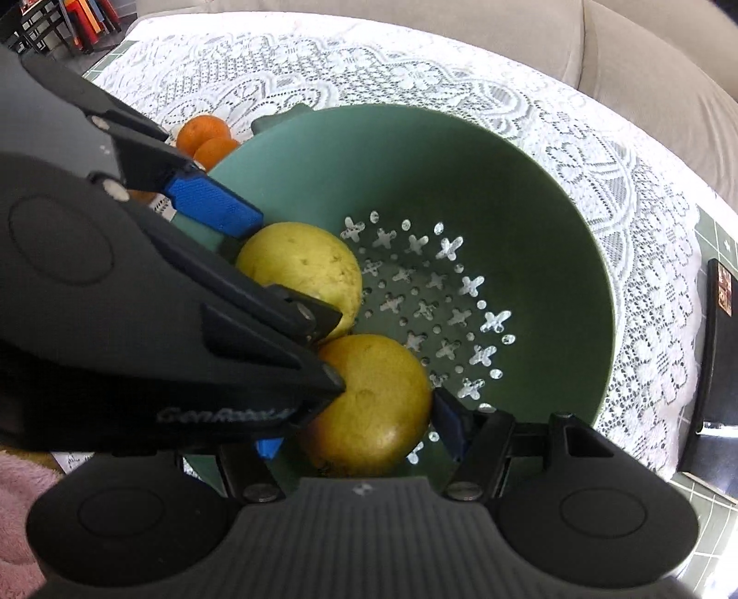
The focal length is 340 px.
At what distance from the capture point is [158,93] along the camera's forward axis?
1.001 ft

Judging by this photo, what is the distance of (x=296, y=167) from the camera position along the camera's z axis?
172 millimetres

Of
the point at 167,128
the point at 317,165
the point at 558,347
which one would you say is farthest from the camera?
the point at 167,128

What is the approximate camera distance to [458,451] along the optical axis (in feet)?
0.318

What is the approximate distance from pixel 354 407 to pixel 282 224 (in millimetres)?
90

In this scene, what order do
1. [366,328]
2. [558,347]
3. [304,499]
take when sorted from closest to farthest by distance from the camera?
1. [304,499]
2. [558,347]
3. [366,328]

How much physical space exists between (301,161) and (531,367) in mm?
161

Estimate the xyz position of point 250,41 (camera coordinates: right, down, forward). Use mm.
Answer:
(-148, -351, 331)

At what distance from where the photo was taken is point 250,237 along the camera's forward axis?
6.69 inches

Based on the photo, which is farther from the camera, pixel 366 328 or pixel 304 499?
pixel 366 328

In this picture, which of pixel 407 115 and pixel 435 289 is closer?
pixel 407 115

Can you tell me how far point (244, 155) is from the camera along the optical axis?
152 mm

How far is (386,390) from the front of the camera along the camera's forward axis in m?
0.119

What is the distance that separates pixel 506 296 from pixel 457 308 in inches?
1.22

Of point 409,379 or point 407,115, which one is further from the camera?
point 407,115

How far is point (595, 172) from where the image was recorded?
0.241 metres

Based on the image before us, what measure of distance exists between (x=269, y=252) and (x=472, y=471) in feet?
0.386

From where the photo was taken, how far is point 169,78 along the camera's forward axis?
12.43 inches

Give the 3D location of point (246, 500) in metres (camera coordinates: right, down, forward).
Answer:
(-0.021, 0.034, 0.053)

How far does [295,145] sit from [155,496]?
16.5cm

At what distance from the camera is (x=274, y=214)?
18.7cm

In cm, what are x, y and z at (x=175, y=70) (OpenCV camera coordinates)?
(-24.6, -31.4, 32.2)

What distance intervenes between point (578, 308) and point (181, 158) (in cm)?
17.7
